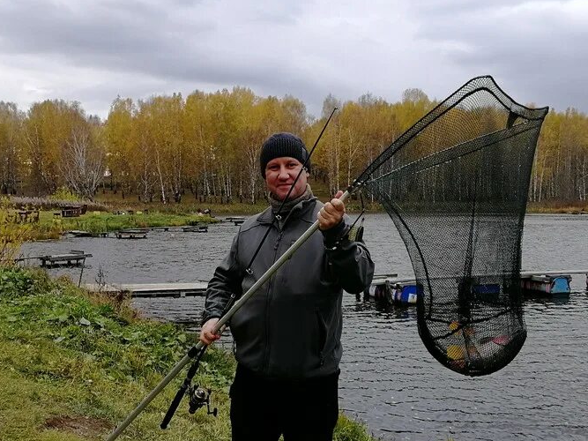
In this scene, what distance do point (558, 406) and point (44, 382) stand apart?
900cm

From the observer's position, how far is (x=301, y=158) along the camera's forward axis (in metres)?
3.25

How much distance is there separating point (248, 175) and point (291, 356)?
71.6 meters

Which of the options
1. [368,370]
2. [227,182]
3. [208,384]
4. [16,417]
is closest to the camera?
[16,417]

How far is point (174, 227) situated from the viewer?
50.5 meters

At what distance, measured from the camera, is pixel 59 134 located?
257 feet

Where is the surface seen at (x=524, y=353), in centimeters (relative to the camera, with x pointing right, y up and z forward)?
(551, -317, 1503)

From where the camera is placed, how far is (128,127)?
249 feet

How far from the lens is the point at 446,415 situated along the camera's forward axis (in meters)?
10.6

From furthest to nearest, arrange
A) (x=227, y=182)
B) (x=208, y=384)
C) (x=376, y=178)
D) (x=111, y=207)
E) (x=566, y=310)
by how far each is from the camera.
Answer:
(x=227, y=182) → (x=111, y=207) → (x=566, y=310) → (x=208, y=384) → (x=376, y=178)

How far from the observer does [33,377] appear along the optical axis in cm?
653

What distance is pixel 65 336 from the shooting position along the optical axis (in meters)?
8.41

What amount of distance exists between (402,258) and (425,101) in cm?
5256

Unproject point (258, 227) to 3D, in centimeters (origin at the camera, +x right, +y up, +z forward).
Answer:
(-18, -3, 326)

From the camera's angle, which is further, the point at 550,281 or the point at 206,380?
the point at 550,281

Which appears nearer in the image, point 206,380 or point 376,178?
point 376,178

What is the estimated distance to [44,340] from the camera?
314 inches

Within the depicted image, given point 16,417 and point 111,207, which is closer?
point 16,417

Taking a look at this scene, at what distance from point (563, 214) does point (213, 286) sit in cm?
7763

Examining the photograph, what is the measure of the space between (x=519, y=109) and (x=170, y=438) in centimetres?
403

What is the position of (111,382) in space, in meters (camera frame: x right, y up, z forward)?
(-2.07, -1.84, 7.12)

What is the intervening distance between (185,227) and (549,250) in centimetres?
2681

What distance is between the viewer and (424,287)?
11.6ft
